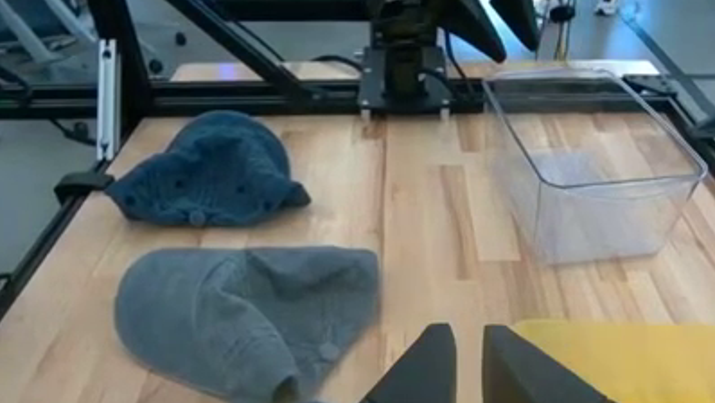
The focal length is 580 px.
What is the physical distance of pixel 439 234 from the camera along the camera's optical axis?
583 millimetres

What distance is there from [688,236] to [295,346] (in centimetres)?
40.6

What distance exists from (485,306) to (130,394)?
0.293 metres

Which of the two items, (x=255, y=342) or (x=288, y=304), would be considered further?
(x=288, y=304)

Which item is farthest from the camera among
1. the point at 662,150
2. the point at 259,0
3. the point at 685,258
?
the point at 259,0

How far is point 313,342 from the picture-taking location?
1.545 ft

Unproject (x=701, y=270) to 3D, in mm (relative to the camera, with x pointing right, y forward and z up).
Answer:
(328, 519, -65)

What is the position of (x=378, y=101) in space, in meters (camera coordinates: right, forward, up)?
(0.030, 0.778, 0.130)

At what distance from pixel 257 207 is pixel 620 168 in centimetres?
41.7

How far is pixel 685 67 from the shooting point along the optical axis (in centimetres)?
288.4

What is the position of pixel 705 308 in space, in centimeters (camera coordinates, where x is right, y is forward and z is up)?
(30.8, 47.9, -9.4)

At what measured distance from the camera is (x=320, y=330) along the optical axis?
1.573 ft

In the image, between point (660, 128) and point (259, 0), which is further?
point (259, 0)

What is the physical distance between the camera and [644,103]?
29.16 inches

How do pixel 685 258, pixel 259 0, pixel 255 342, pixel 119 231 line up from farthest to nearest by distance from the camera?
1. pixel 259 0
2. pixel 119 231
3. pixel 685 258
4. pixel 255 342

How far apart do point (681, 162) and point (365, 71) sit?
0.439 m

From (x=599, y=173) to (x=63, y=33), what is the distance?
95.32 inches

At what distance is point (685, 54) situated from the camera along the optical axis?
3006 millimetres

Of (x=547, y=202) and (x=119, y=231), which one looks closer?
(x=547, y=202)

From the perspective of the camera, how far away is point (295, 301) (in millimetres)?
490

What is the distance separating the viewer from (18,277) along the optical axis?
0.557 metres

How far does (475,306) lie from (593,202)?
136 mm

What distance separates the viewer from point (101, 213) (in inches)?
25.27
